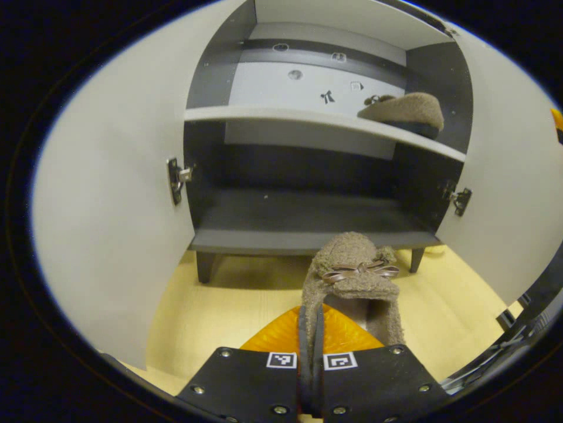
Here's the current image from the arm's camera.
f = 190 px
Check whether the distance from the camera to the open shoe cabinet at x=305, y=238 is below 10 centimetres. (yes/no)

No.

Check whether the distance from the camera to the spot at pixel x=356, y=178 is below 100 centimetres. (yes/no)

Yes.

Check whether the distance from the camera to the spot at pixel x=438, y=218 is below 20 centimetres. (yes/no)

No.

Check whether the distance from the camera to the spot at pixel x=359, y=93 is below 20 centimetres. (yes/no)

No.

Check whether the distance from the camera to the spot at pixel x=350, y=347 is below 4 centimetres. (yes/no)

No.

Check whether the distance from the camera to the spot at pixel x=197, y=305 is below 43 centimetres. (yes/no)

Yes.

